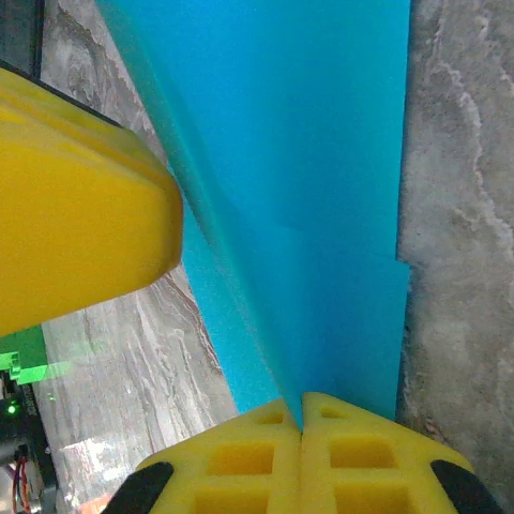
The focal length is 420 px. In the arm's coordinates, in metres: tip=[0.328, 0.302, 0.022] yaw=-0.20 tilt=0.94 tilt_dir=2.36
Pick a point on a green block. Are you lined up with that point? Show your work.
Green block: pixel (12, 354)
Where the gripper would land if it went straight down: (323, 408)
Gap right in the picture ≈ -0.338 m
Gap up in the picture ≈ -0.034 m, after correcting for the viewing angle (in raw pixels, the point is above the landing spot)
Picture right, in the arm's axes = (cos(yaw), sin(yaw)) = (cos(-0.20), sin(-0.20)) = (0.980, -0.199)
Picture up, in the arm's axes = (-sin(yaw), cos(yaw)) = (0.199, 0.980)
Move = gap right × picture right + gap up × picture up = -0.338 × (0.980, -0.199) + (-0.034) × (0.199, 0.980) = (-0.338, 0.034) m
New position = tip + move = (0.328, 0.302) + (-0.338, 0.034) = (-0.010, 0.336) m
Length of the move = √((-0.338)² + 0.034²) = 0.340 m
Lined up (within 0.02 m)? 0.340 ≥ 0.02, so no
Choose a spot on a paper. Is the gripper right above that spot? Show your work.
Paper: pixel (306, 182)
Where the gripper would land if it went straight down: (323, 408)
Gap right in the picture ≈ 0.013 m, after correcting for the viewing angle (in raw pixels, the point is left of the landing spot)
Gap up in the picture ≈ 0.050 m
Picture right, in the arm's axes = (cos(yaw), sin(yaw)) = (cos(-0.20), sin(-0.20)) = (0.980, -0.199)
Picture up, in the arm's axes = (-sin(yaw), cos(yaw)) = (0.199, 0.980)
Move = gap right × picture right + gap up × picture up = 0.013 × (0.980, -0.199) + 0.050 × (0.199, 0.980) = (0.023, 0.046) m
New position = tip + move = (0.328, 0.302) + (0.023, 0.046) = (0.351, 0.348) m
Length of the move = √(0.023² + 0.046²) = 0.051 m
Lined up (within 0.02 m)? 0.051 ≥ 0.02, so no
